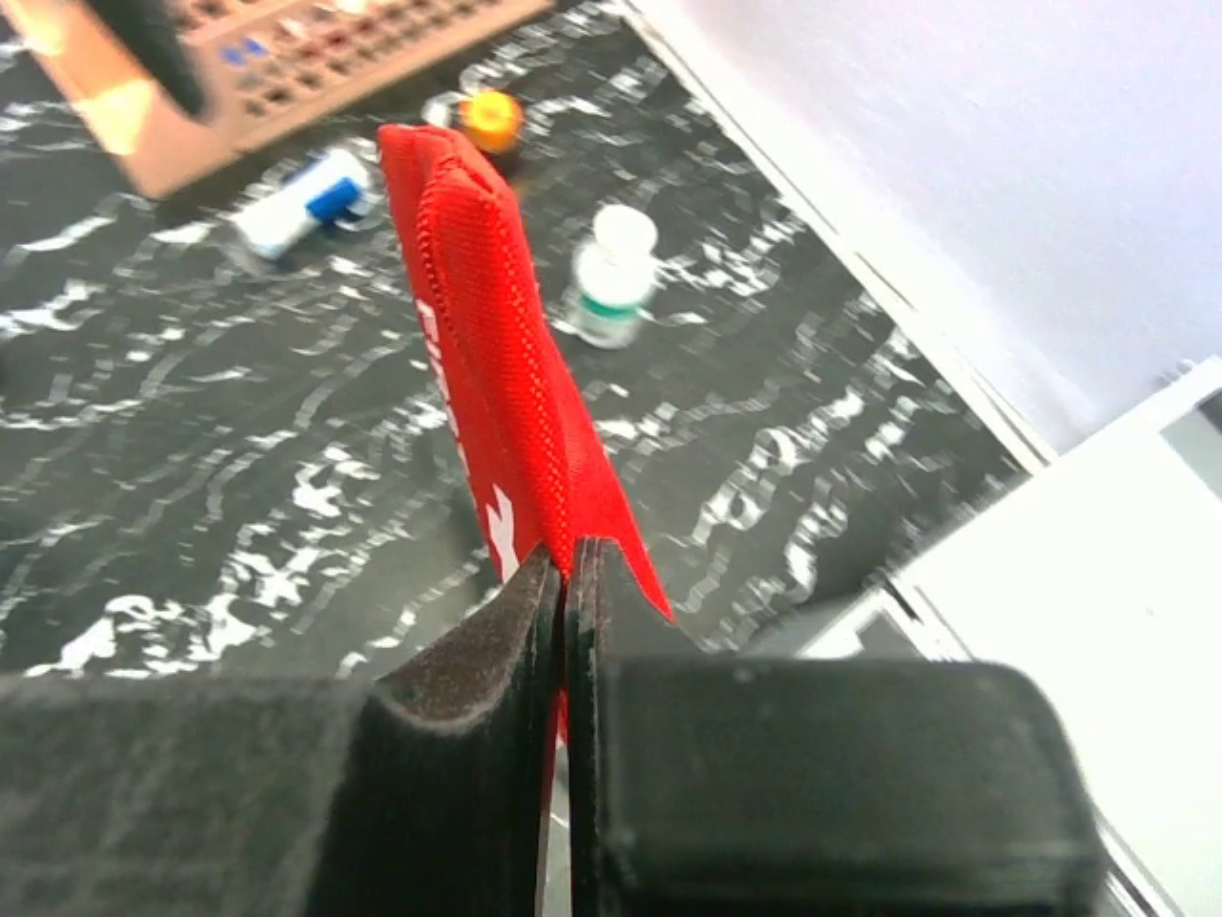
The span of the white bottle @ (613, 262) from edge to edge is 4.6 centimeters.
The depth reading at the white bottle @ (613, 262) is 41.0 centimeters.
